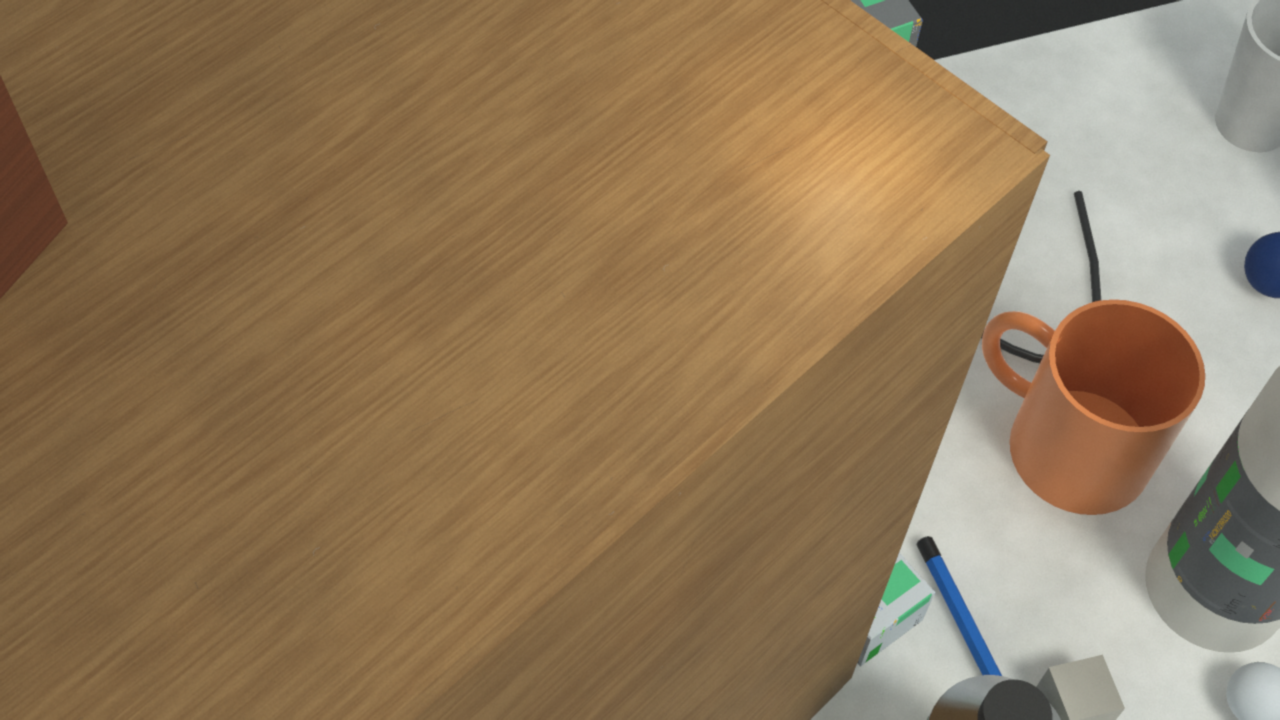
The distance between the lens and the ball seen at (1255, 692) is eighty-three centimetres.
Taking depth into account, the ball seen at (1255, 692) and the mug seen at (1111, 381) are nineteen centimetres apart.
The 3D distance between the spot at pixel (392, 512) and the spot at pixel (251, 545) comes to four centimetres.
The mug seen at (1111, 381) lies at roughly ninety-three centimetres from the camera.
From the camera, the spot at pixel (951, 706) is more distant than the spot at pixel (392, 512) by thirty-two centimetres.
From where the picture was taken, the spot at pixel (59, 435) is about forty-three centimetres away.
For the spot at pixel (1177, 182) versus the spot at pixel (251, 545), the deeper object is the spot at pixel (1177, 182).
